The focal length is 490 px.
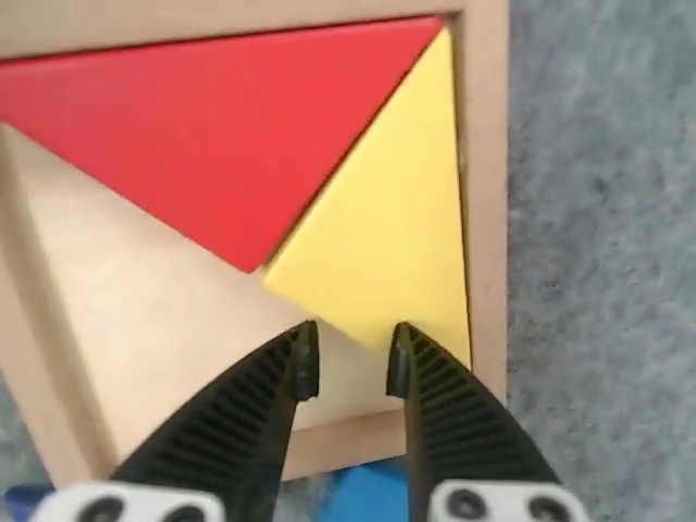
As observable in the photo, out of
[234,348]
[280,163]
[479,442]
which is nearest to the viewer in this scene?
[479,442]

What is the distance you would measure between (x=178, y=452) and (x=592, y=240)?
117 mm

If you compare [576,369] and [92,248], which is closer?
[92,248]

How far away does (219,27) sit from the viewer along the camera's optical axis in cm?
9.7

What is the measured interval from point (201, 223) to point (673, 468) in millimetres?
185

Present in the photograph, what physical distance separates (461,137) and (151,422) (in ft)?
0.36

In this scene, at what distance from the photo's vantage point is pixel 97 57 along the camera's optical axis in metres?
0.10

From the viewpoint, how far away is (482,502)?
7.3 centimetres

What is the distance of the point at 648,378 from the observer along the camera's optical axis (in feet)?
0.52

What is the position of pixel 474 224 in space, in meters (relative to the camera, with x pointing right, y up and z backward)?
(0.033, 0.008, -0.122)

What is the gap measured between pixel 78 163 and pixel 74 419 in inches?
2.61

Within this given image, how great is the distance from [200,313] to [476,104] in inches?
3.28

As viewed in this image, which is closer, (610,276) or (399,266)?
(399,266)

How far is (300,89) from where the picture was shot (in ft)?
0.34

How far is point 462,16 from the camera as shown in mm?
105

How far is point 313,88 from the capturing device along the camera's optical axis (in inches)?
4.10

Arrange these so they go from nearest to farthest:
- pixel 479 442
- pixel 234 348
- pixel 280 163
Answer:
pixel 479 442
pixel 280 163
pixel 234 348

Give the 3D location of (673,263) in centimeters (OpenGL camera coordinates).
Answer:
(9.6, -0.2, -14.4)

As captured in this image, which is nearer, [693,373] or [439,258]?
[439,258]

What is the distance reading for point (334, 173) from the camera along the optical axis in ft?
0.37

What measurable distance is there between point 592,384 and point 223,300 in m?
0.12

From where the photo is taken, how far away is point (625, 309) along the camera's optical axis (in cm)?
14.7

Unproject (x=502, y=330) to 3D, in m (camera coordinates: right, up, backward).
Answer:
(0.044, -0.020, -0.135)
